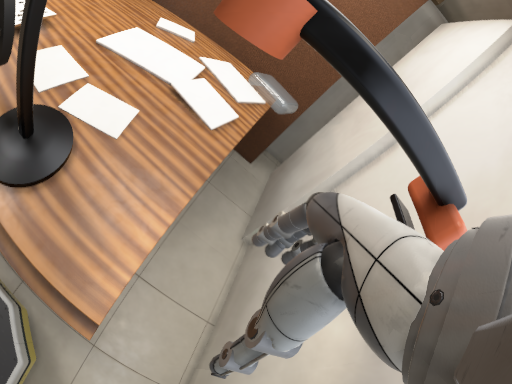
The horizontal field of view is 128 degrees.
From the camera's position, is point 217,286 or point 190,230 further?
point 190,230

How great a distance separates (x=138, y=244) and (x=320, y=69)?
1685 millimetres

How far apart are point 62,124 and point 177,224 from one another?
3.332 feet

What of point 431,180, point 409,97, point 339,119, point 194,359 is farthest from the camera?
point 339,119

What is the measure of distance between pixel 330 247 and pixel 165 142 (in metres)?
0.668

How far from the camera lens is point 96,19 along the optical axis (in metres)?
0.745

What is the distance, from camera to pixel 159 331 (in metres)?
0.934

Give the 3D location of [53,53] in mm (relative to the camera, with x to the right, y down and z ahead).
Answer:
(-734, -502, 488)

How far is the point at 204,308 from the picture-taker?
1.164m

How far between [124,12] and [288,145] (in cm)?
200.0

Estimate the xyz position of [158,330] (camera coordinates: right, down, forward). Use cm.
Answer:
(-48.9, 69.5, 93.4)

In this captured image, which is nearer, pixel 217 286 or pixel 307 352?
pixel 307 352

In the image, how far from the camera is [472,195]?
1.403 ft

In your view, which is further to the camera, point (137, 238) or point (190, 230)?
point (190, 230)

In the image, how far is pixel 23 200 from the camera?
300 millimetres

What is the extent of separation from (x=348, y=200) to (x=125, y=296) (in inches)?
46.96

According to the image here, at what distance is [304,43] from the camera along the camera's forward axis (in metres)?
1.446

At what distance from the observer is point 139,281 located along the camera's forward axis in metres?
1.021

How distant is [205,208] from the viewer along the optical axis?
1577mm

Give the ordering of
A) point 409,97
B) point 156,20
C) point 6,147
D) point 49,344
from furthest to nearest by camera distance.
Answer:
point 156,20 → point 49,344 → point 6,147 → point 409,97

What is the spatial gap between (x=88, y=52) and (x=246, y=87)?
2.880 feet

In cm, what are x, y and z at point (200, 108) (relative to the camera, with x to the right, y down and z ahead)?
(-21.4, -32.2, 82.9)

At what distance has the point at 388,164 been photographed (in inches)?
34.79
